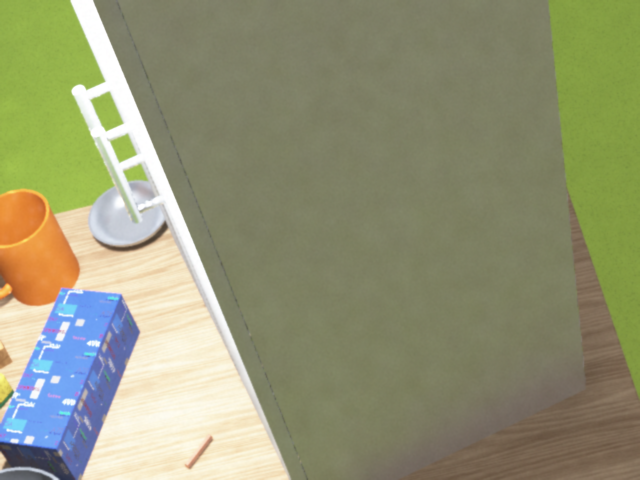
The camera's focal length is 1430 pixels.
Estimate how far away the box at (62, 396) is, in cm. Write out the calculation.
Actual size: about 20.2 cm
Edges: (34, 467), (104, 292)
Size in the image = sqrt((104 - 34)^2 + (467 - 292)^2) = 188 px
Depth = focal length * actual size / size in the image = 1430 * 20.2 / 188 = 153.6 cm
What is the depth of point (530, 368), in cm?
137.3
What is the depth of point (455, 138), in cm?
111.1
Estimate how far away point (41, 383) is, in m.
1.487
